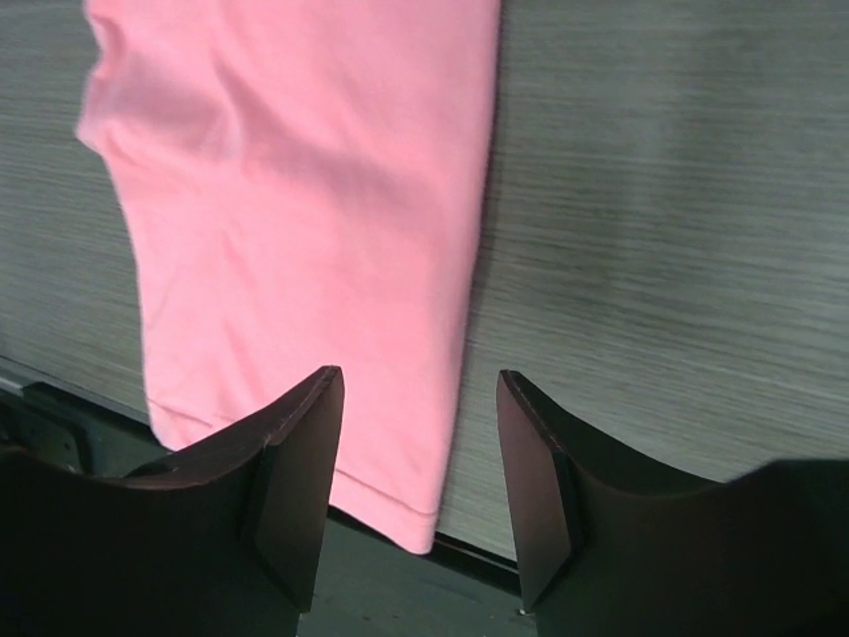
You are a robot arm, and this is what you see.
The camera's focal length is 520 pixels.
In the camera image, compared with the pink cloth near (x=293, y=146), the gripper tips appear lower.
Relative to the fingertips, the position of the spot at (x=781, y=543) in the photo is lower.
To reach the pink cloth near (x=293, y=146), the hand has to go left.
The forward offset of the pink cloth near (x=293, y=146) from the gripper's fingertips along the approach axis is 109 mm.
